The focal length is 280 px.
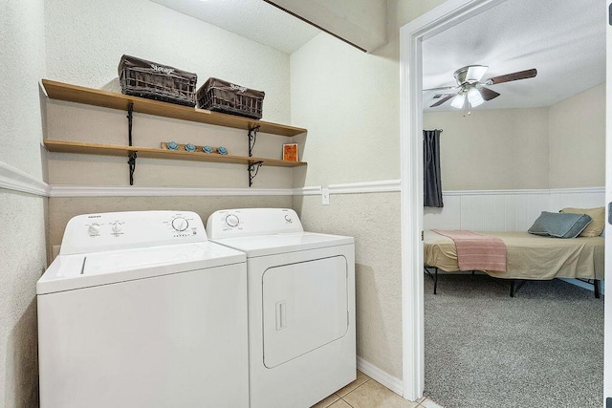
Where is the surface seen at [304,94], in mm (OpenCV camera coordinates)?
(-11, -871, 2232)

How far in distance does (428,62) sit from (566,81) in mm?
1876

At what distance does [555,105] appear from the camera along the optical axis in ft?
13.4

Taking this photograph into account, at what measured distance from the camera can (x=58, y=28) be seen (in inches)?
59.4

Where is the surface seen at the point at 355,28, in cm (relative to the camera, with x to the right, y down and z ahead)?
(25, -90, 145)

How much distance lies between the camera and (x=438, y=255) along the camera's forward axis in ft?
10.3

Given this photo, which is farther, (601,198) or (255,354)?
(601,198)

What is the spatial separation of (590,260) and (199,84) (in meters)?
4.02

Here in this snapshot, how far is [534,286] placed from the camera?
3414mm

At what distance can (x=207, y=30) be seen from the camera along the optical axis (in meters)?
2.00

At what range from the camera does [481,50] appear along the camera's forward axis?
2.59 meters

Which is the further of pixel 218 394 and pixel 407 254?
pixel 407 254

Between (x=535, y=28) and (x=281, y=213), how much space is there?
8.14ft

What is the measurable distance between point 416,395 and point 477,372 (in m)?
0.52

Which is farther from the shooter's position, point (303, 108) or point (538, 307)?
point (538, 307)

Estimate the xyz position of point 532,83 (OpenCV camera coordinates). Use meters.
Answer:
(2.68, -1.43, 3.35)

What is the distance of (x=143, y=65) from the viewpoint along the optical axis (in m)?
1.49

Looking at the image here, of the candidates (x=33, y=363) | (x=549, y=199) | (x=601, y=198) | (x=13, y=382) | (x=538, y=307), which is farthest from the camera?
(x=549, y=199)

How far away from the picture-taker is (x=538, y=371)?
1759 millimetres

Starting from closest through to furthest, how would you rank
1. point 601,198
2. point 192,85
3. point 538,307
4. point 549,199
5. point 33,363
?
point 33,363, point 192,85, point 538,307, point 601,198, point 549,199

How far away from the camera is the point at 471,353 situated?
1980 mm

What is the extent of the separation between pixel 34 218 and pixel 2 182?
1.67 feet

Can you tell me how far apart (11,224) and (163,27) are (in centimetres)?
157
